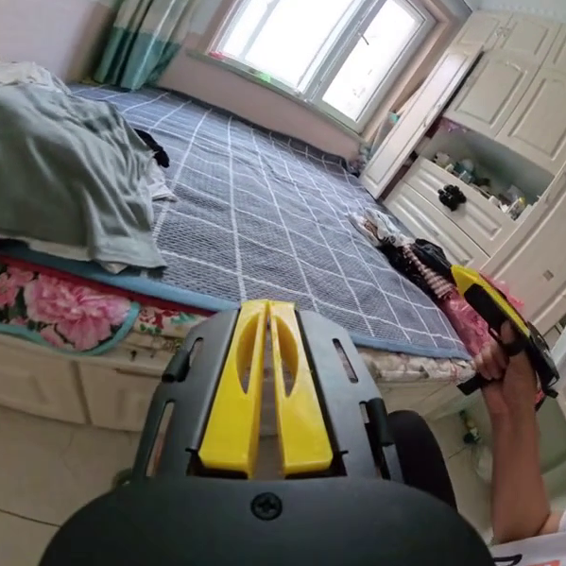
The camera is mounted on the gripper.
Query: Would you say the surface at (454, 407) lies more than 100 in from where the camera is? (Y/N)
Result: N
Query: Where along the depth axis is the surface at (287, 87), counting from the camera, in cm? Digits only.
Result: 230.7
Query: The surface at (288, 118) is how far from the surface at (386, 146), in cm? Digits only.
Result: 103.2
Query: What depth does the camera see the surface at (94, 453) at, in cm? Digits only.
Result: 60.1
